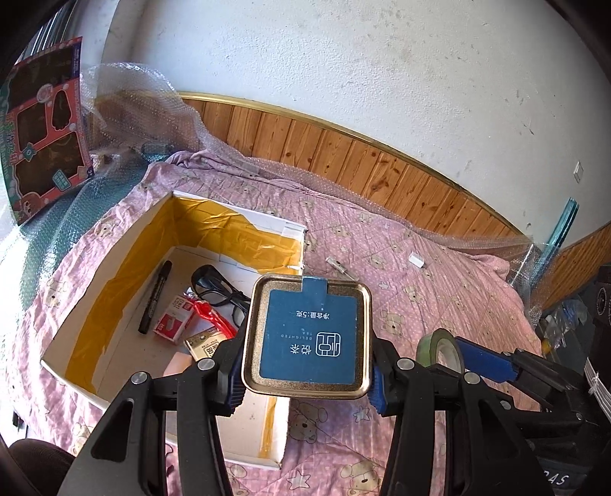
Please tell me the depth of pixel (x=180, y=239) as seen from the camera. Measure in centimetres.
~37.1 cm
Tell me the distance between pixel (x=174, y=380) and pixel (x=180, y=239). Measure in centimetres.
~35.9 cm
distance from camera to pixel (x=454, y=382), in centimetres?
~6.4 cm
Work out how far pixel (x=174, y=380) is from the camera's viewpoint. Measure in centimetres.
~6.6 cm
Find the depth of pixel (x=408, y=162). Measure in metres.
~0.635 m
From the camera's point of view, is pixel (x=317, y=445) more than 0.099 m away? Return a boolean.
true
